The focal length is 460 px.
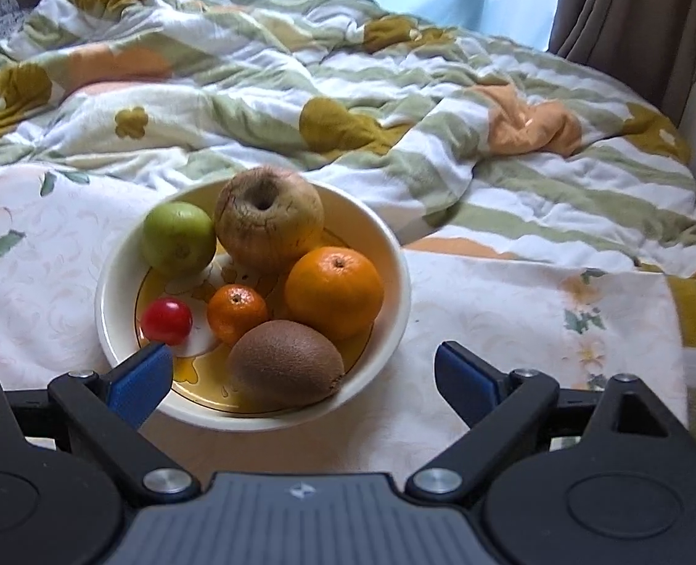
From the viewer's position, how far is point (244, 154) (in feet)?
2.248

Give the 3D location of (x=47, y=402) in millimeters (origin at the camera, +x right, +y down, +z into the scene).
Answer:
(-61, 26, 78)

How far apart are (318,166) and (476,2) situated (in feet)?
3.144

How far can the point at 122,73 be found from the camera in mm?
770

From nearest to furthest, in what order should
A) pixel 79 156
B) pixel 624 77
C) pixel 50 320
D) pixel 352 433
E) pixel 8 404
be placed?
1. pixel 8 404
2. pixel 352 433
3. pixel 50 320
4. pixel 79 156
5. pixel 624 77

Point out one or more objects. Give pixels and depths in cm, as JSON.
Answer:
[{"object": "red tomato", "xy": [169, 321], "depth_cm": 25.9}, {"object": "wrinkled brown apple", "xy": [270, 220], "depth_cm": 27.2}, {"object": "mandarin", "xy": [238, 313], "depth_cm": 26.1}, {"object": "cream bowl", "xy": [116, 304], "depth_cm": 26.9}, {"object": "green apple", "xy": [177, 237], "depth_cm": 27.8}, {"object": "kiwi", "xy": [285, 362], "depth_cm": 23.0}]

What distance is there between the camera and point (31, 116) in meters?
0.758

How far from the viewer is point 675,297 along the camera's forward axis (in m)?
0.322

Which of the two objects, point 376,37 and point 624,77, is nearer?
point 376,37

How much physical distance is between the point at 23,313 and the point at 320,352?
0.758 feet

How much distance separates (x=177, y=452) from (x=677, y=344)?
1.165 feet

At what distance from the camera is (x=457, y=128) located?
676mm

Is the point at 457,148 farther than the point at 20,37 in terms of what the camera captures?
No

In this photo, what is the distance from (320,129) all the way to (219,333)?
491 millimetres

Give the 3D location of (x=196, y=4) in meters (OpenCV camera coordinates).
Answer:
(-0.333, -0.627, 0.862)

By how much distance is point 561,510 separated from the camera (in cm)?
5.2

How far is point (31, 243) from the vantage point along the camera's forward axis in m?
0.322

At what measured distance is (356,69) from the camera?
89.2 centimetres
